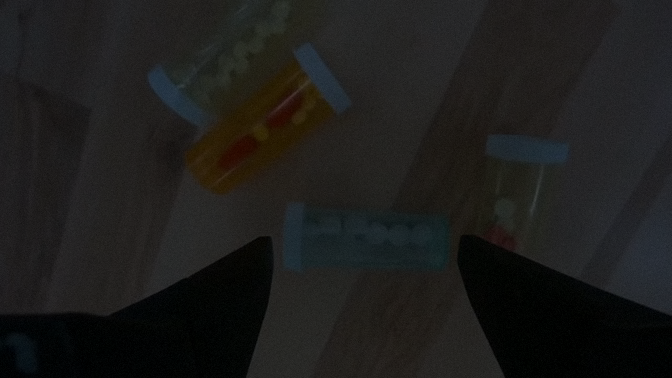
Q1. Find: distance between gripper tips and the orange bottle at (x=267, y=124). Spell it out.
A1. Six centimetres

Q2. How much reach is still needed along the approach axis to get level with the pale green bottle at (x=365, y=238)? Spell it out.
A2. Two centimetres

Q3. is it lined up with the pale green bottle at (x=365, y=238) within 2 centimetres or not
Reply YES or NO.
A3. YES

